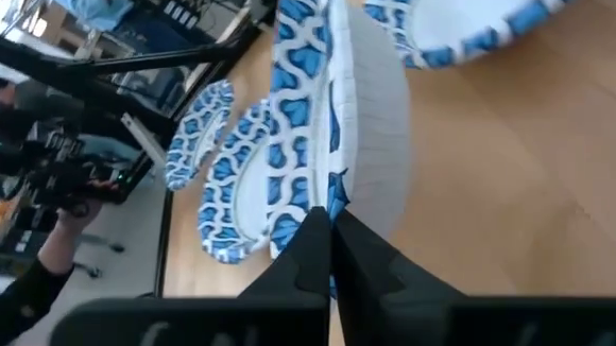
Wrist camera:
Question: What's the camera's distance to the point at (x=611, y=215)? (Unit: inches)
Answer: 6.3 inches

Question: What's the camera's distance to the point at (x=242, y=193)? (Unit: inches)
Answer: 15.6 inches

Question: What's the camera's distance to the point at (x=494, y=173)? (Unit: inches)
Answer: 8.1 inches

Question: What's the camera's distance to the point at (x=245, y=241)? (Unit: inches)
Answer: 13.1 inches

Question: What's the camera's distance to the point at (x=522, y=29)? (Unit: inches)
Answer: 7.4 inches

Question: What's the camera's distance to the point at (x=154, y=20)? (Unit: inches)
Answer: 70.7 inches

